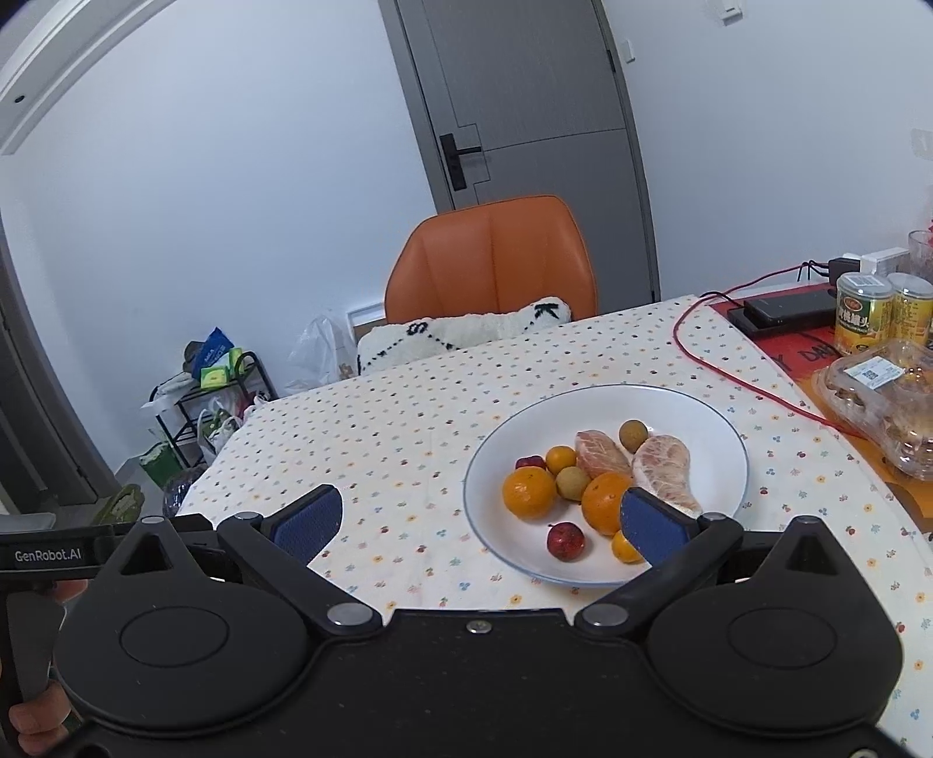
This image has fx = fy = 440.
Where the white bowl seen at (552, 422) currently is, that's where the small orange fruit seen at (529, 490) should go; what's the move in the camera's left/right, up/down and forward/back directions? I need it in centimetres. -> 2.8 cm right / 4.2 cm up / 7.6 cm forward
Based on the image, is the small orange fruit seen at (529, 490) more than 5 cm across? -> No
